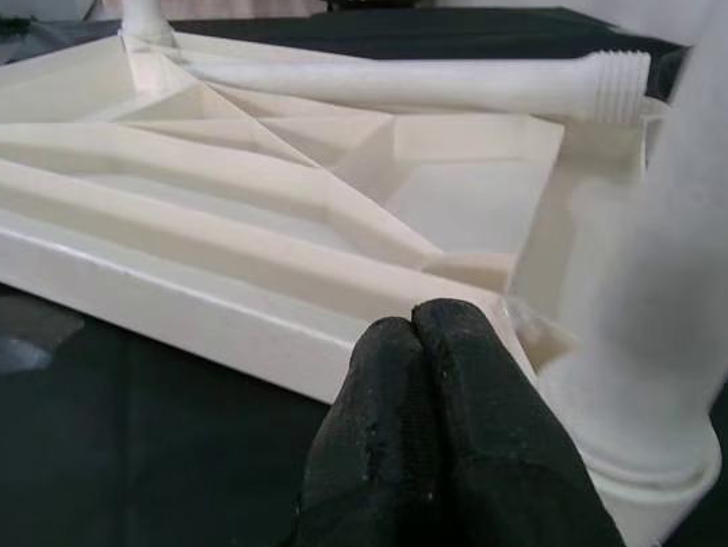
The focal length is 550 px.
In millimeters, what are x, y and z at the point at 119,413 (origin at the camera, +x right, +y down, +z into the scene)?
(-92, 53, 210)

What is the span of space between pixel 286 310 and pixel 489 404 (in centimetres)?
13.1

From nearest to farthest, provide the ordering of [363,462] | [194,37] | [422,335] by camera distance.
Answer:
1. [363,462]
2. [422,335]
3. [194,37]

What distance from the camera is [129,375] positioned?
22.3cm

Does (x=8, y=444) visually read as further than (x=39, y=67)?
No

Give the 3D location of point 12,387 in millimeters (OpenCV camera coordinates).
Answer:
(-139, 45, 221)

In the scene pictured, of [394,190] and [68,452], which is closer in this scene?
[68,452]

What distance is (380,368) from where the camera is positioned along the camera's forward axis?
73 mm

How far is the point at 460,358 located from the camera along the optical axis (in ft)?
0.239

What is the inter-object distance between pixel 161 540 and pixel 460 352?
0.466ft

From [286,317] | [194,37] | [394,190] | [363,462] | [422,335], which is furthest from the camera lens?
[194,37]

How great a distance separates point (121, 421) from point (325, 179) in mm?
126

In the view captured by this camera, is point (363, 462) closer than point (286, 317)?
Yes

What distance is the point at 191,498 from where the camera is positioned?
184mm

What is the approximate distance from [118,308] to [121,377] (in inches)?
1.12

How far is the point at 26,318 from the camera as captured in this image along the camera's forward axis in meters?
0.248

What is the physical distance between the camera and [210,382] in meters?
0.219

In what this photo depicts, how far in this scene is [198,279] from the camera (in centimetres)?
20.2

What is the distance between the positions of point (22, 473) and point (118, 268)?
7.7cm

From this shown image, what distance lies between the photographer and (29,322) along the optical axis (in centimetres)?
24.7

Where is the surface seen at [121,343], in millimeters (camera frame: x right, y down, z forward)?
(-103, 30, 236)

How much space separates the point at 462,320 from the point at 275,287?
0.130 metres

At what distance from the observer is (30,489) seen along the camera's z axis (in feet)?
0.620
